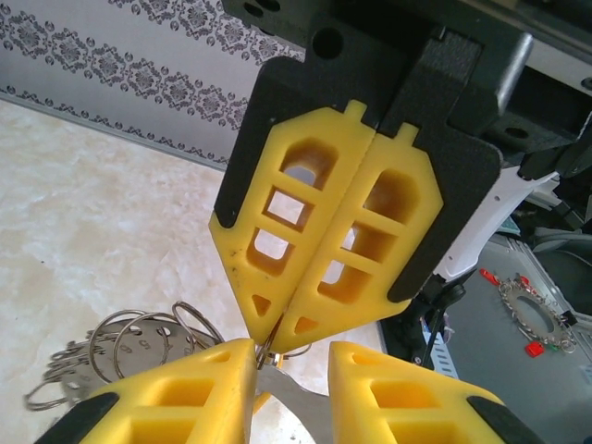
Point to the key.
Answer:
[301,400]

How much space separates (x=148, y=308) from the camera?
1.367ft

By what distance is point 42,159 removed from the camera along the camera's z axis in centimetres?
50.4

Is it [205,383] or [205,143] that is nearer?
[205,383]

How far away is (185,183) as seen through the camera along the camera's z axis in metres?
0.596

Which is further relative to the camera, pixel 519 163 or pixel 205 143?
pixel 205 143

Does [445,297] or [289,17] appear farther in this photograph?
[445,297]

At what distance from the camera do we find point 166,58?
0.611 metres

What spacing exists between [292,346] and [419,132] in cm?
6.0

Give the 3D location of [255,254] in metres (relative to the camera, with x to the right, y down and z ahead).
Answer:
(-0.008, 0.007, 0.091)

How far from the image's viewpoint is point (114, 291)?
0.414m

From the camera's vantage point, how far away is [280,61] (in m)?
0.072

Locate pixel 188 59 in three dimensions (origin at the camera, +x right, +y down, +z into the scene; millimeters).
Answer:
(-172, -280, 613)

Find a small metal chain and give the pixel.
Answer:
[527,310]

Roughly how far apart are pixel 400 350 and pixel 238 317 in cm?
24.1

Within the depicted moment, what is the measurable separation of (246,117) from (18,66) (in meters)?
0.738

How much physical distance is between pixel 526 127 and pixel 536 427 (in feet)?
2.050

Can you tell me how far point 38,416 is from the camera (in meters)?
0.307

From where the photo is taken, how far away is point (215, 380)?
0.070 m
